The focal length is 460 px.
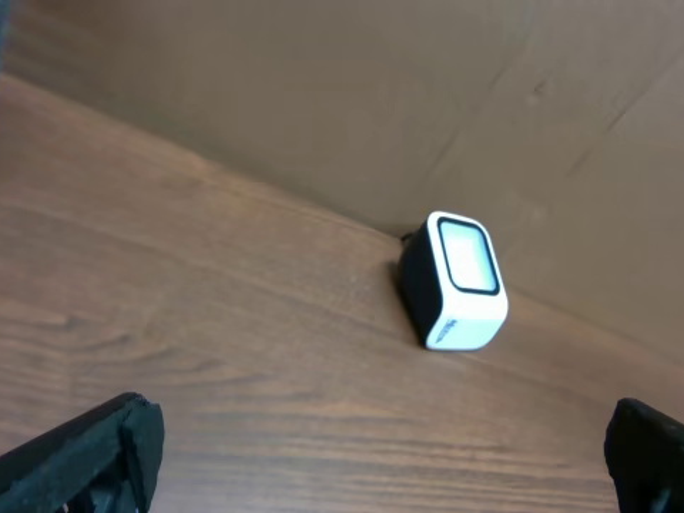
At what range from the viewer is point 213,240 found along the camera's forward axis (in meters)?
0.436

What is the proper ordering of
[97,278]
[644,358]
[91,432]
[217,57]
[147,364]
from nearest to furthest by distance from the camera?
[91,432] < [147,364] < [97,278] < [217,57] < [644,358]

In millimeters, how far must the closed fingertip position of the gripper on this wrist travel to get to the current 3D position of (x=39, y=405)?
257

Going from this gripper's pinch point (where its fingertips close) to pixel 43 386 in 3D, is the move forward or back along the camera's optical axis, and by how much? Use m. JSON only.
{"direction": "forward", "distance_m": 0.187}

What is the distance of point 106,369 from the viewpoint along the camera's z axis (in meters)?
0.305

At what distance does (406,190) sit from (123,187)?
0.296 metres

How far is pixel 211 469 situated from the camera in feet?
0.945

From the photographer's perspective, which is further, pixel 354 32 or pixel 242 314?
pixel 354 32

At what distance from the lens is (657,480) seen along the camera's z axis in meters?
0.075

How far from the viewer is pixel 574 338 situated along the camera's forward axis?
60.2 centimetres

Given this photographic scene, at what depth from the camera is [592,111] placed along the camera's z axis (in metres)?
0.471

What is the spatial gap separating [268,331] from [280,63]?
268 mm

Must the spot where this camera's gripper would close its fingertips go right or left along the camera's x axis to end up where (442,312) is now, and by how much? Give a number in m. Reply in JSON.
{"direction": "right", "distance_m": 0.088}

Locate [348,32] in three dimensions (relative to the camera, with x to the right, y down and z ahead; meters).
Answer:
(0.007, -0.216, 0.446)

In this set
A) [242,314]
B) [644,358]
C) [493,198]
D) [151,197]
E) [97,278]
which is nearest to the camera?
[97,278]

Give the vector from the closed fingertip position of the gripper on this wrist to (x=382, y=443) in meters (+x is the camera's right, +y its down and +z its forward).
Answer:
(0.025, 0.110, 0.258)

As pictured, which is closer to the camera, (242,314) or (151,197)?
(242,314)

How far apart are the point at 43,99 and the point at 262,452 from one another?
1.340 ft

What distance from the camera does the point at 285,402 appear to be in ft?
1.128

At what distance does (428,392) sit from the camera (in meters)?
0.412

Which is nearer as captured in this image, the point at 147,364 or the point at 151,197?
the point at 147,364

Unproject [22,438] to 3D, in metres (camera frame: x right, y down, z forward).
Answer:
(-0.171, 0.097, 0.259)

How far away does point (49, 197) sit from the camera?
0.388 metres

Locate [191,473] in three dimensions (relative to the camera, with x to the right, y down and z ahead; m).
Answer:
(-0.089, 0.129, 0.281)

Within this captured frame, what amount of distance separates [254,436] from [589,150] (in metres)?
0.452

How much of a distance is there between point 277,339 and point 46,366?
156 millimetres

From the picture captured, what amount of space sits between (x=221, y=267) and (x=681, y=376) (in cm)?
69.2
